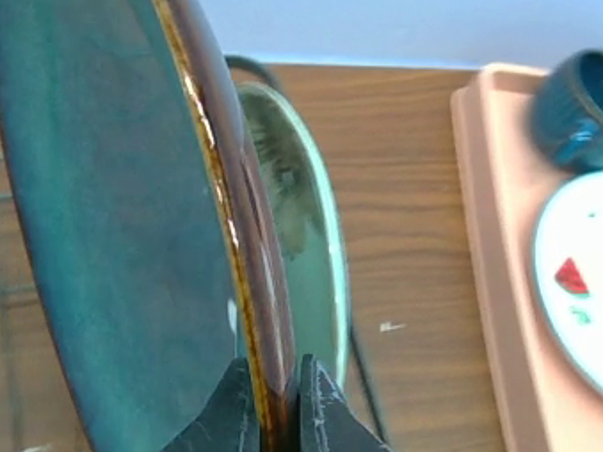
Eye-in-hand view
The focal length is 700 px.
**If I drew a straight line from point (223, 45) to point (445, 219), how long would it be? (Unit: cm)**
21.0 centimeters

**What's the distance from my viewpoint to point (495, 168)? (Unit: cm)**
51.3 centimeters

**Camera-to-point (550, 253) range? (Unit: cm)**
50.0 centimeters

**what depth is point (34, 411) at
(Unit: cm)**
37.6 centimeters

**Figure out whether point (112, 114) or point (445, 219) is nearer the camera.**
point (112, 114)

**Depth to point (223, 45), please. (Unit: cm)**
53.2 centimeters

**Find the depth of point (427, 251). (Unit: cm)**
50.8 centimeters

